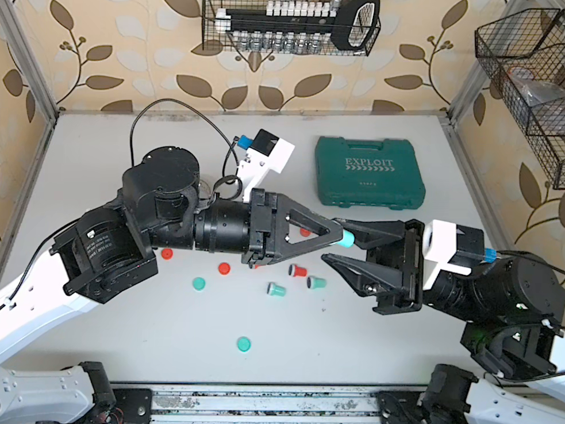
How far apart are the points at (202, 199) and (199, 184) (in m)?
0.050
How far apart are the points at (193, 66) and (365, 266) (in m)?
0.816
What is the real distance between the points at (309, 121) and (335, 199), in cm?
30.0
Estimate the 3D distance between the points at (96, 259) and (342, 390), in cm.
61.2
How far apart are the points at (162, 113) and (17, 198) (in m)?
0.453
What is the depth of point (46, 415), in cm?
58.6
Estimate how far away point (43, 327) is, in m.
0.413
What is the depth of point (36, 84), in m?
1.171
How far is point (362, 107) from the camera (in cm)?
124.5
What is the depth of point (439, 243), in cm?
39.1
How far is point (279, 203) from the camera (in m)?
0.438
